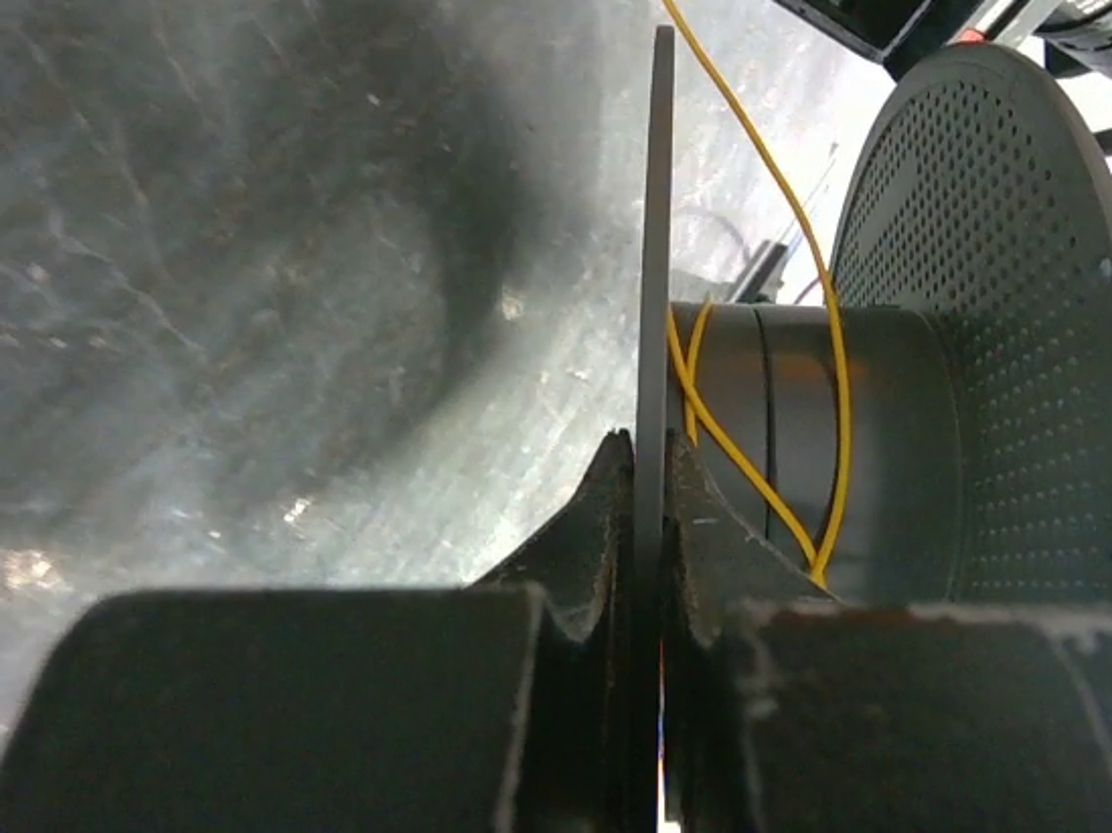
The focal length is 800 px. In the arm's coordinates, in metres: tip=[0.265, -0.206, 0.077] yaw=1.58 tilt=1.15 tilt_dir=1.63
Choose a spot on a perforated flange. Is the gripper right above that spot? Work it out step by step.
Perforated flange: at (983, 223)
Spot straight below the gripper: (330, 335)
Gap right in the picture ≈ 0.051 m
Gap up in the picture ≈ 0.032 m
Picture right, in the arm's axes = (cos(yaw), sin(yaw)) = (cos(1.58), sin(1.58)) = (-0.009, 1.000)
Picture up, in the arm's axes = (-sin(yaw), cos(yaw)) = (-1.000, -0.009)
Move = gap right · picture right + gap up · picture up = 0.051 · (-0.009, 1.000) + 0.032 · (-1.000, -0.009) = (-0.032, 0.051) m
New position = tip + move = (0.265, -0.206) + (-0.032, 0.051) = (0.233, -0.155) m
Length of the move = √((-0.032)² + 0.051²) = 0.060 m
Lined up (within 0.02 m)? 0.060 ≥ 0.02, so no
